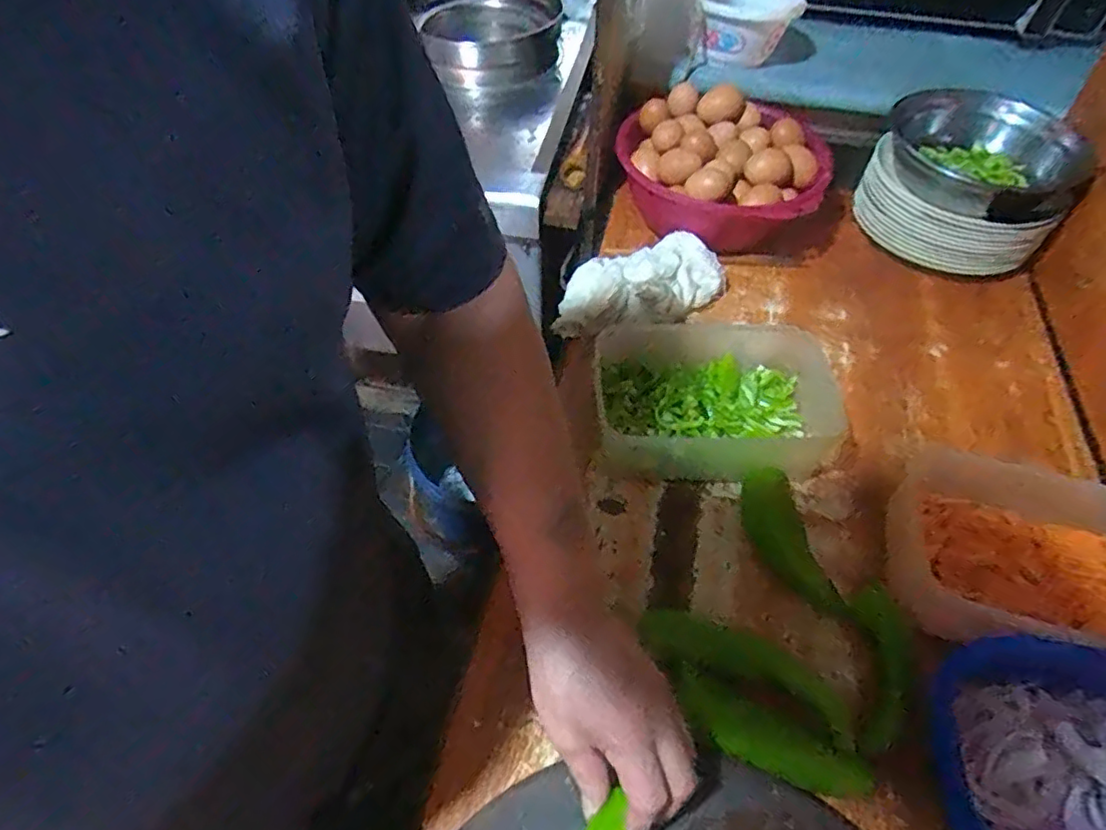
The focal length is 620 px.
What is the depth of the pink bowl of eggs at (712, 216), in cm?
77.4
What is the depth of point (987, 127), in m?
0.68
